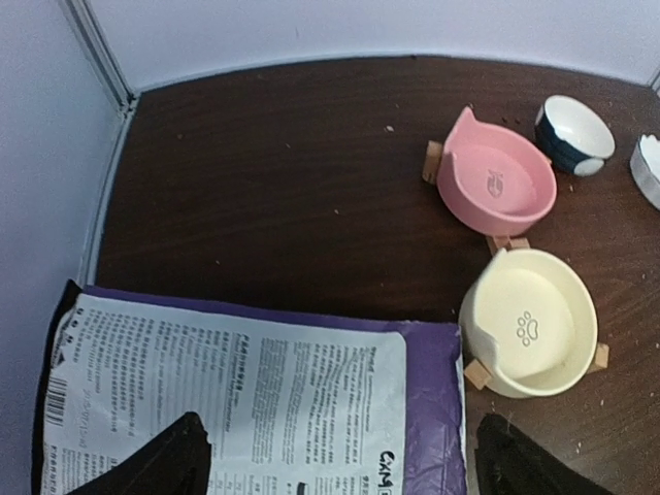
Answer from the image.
From the viewpoint of this photo, the cream paw-print bowl seen at column 531, row 325 is 27.5cm away.
From the viewpoint of this photo, the empty pink cat-ear bowl seen at column 495, row 187 is 34.0cm away.
Getting the TCP in line with the empty pink cat-ear bowl seen at column 495, row 187 takes 16.3cm to the right and 1.5cm up.
The side of the gripper that the cream paw-print bowl seen at column 531, row 325 is on is the right.
